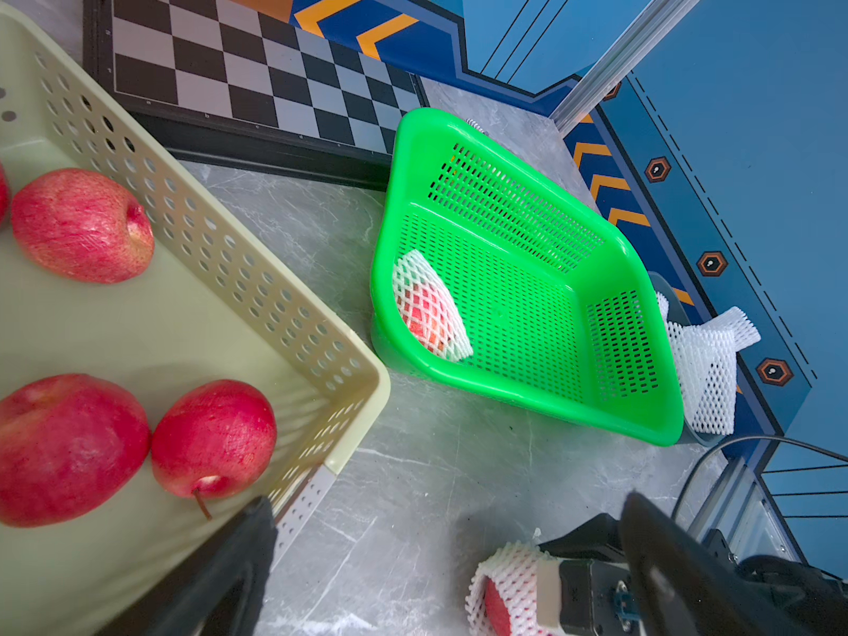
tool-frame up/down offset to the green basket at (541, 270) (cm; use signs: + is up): -9.2
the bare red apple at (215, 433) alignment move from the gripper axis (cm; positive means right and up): [-12.2, -4.8]
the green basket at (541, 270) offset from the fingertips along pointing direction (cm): 41.7
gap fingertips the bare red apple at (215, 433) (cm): 15.1
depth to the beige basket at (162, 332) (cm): 23.7
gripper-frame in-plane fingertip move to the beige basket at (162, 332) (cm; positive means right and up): [-19.2, -3.1]
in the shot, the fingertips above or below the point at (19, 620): above
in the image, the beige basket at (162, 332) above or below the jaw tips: above
